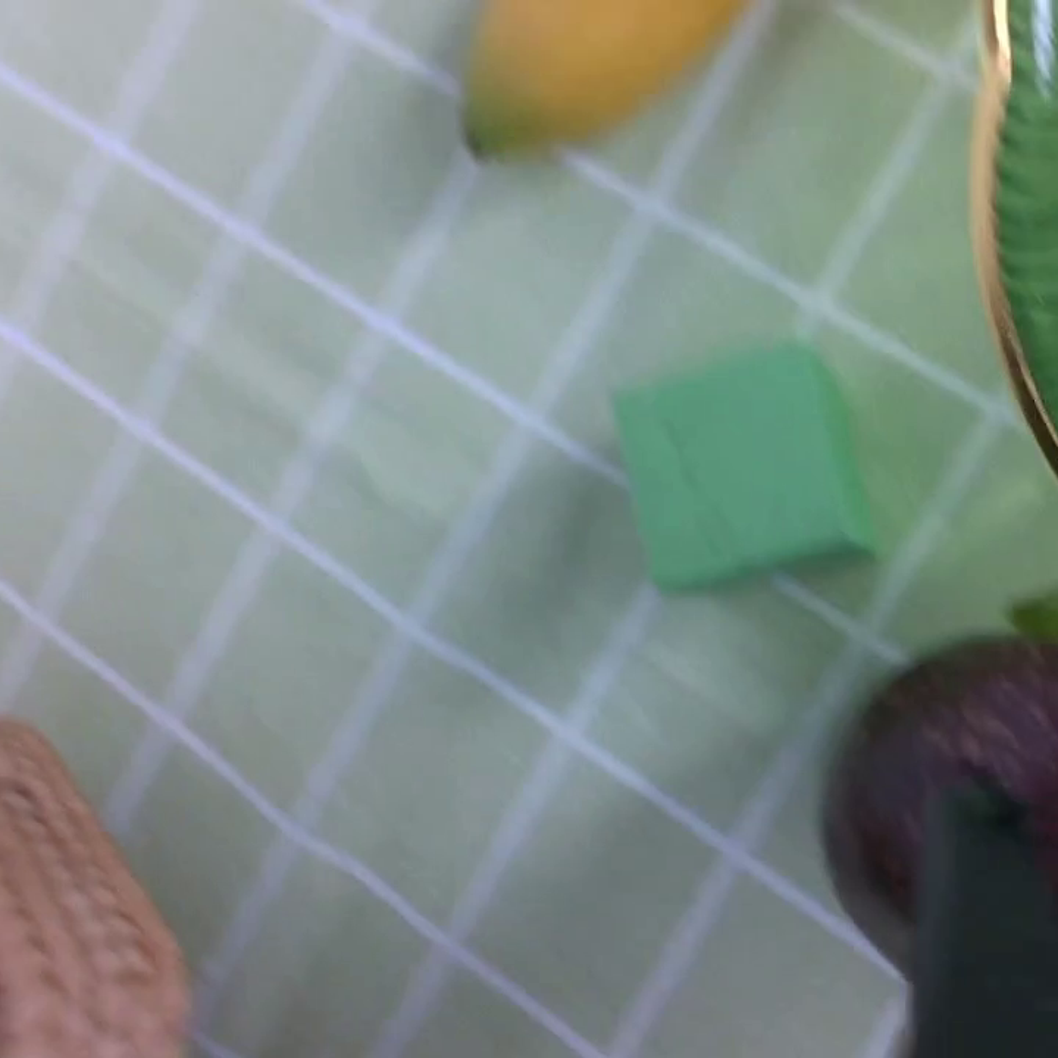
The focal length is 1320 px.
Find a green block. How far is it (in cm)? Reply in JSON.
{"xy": [745, 462], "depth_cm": 22.2}
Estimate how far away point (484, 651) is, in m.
0.27
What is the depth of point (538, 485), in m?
0.27
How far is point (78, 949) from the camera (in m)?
0.21
